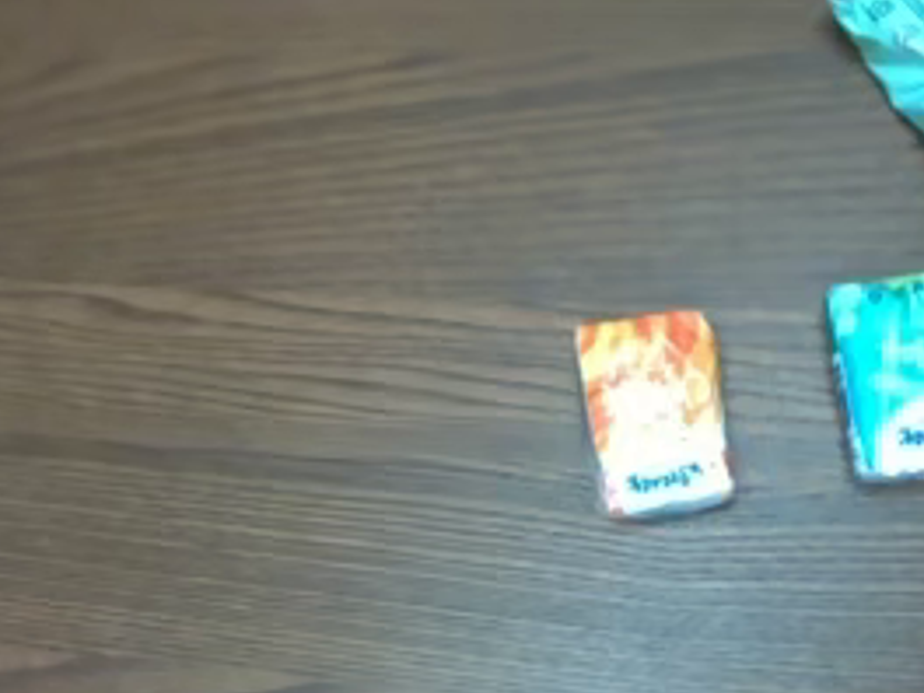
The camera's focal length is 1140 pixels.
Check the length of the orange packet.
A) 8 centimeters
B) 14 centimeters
A

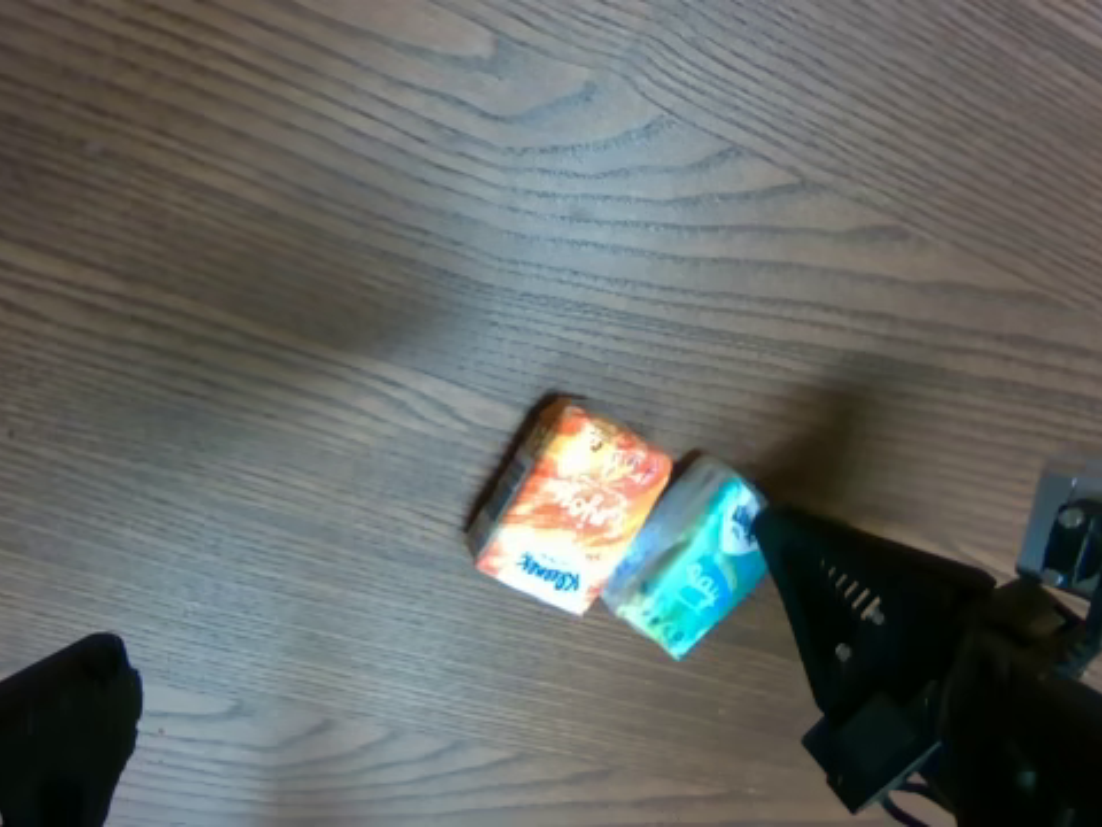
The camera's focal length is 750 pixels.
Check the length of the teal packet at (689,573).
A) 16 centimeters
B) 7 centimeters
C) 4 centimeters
B

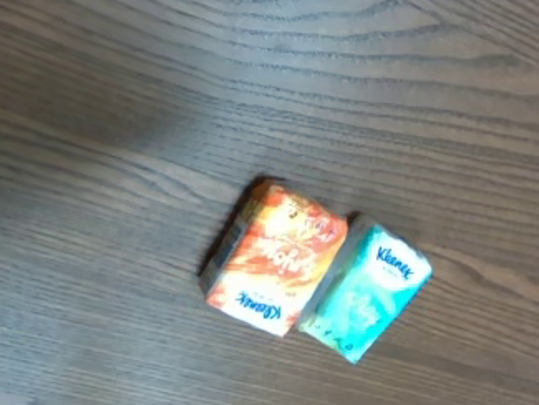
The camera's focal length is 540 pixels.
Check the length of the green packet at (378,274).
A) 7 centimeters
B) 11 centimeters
A

